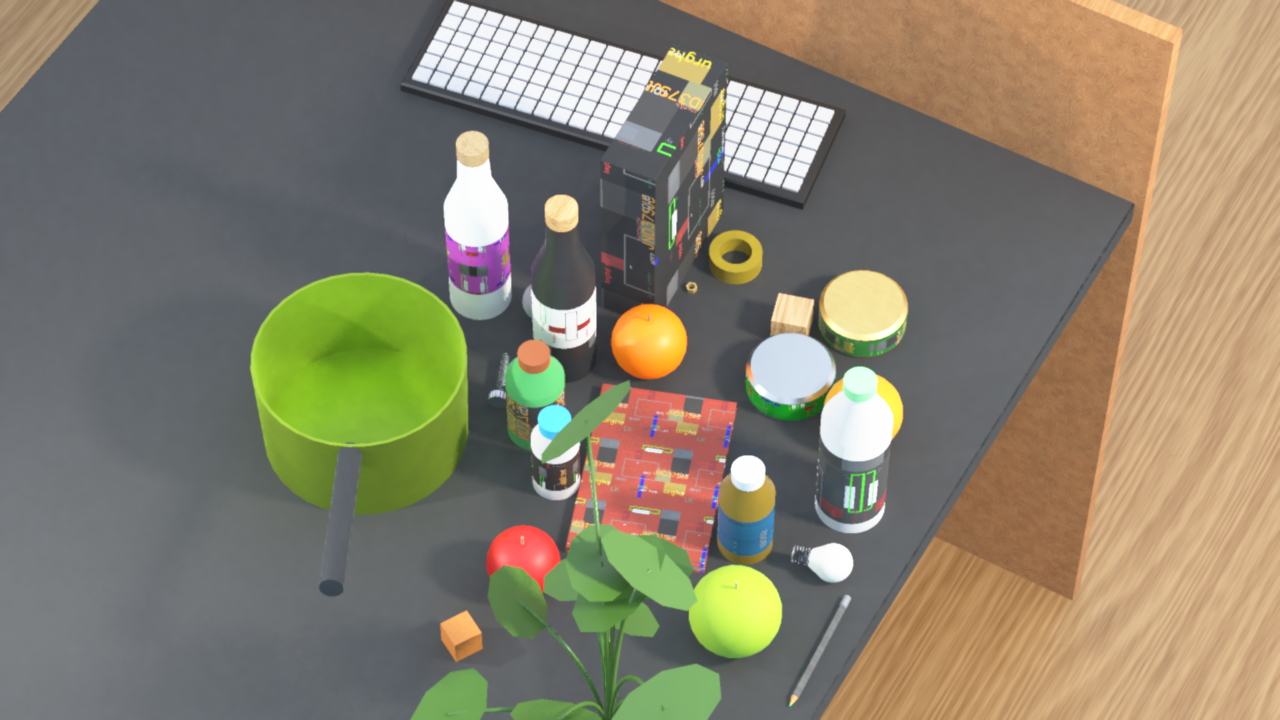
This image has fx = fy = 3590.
the keyboard at (x=603, y=92) range from camera ... 3.6 m
the bottle at (x=531, y=389) range from camera ... 3.3 m
the pencil at (x=820, y=648) range from camera ... 3.3 m
the spot at (x=776, y=194) range from camera ... 3.6 m
